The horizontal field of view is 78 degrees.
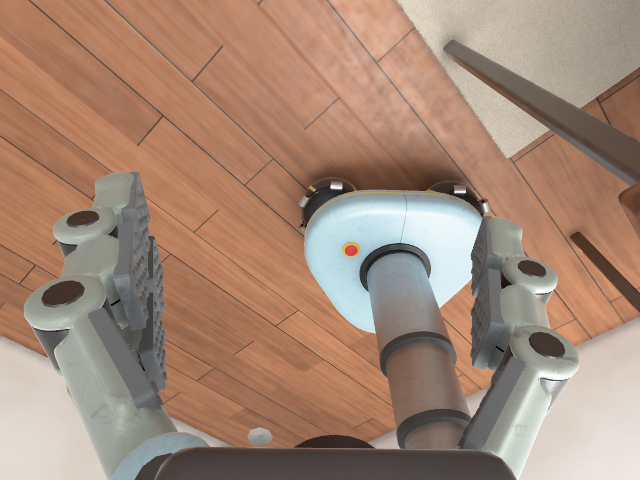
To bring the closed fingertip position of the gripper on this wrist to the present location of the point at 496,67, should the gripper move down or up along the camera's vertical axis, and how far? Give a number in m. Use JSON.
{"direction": "up", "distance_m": 0.318}

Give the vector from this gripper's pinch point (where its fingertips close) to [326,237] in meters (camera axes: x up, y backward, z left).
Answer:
(0.003, -0.879, -0.018)

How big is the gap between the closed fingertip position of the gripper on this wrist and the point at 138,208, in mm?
61

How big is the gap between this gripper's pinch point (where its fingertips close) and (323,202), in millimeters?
940

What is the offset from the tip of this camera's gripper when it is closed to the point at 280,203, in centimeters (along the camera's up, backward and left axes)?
(11.4, -111.7, 12.6)

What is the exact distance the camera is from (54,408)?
159.7 cm

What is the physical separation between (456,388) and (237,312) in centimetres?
99.4

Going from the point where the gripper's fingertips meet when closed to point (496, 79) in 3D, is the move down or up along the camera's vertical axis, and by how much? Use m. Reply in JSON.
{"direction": "up", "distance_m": 0.285}

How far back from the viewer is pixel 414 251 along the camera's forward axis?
1.046 metres

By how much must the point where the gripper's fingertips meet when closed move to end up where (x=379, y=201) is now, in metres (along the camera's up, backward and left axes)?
(0.093, -0.838, -0.150)

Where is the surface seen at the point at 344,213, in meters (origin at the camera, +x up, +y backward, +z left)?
(0.066, -0.987, -0.061)

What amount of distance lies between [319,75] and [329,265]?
1.664 feet

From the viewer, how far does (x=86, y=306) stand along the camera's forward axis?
8.0 cm

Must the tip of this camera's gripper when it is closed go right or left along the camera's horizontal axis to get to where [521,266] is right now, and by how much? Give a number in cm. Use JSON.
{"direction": "right", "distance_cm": 6.1}

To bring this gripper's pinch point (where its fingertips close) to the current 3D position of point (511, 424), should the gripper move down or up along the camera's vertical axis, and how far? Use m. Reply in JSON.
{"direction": "down", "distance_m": 0.040}

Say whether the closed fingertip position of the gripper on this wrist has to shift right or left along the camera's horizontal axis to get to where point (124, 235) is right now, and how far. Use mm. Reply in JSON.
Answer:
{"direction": "left", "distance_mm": 49}

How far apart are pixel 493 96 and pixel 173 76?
856mm

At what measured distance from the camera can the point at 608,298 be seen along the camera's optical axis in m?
1.522

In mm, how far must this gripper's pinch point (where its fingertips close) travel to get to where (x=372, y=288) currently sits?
875

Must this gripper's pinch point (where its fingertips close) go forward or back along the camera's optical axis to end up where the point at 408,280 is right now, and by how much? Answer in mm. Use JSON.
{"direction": "forward", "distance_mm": 798}
